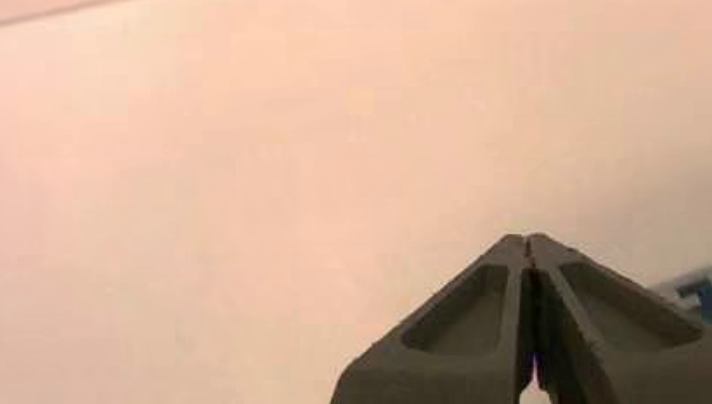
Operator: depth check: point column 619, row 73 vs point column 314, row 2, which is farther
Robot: Point column 314, row 2 is deeper.
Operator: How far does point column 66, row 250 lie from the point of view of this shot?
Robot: Roughly 49.5 cm.
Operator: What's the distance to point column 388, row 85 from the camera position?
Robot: 52.6 cm.
